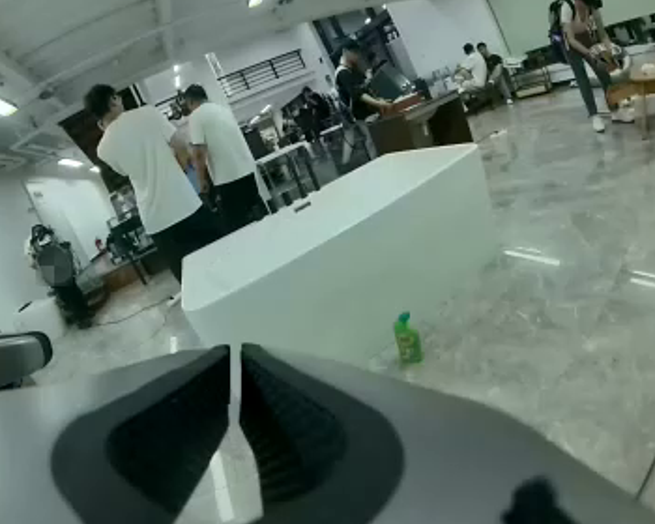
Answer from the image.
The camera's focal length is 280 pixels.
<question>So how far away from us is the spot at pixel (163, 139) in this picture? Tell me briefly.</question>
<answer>1.31 m.</answer>
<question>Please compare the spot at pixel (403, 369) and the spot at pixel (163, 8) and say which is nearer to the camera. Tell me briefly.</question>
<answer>The spot at pixel (403, 369).</answer>
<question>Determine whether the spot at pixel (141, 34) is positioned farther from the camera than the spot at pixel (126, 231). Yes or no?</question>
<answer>No.</answer>
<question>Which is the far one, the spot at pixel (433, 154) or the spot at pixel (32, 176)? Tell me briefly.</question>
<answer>The spot at pixel (32, 176), by depth.</answer>
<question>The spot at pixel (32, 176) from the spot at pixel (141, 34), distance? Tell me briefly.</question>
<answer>Just about 3.41 m.</answer>
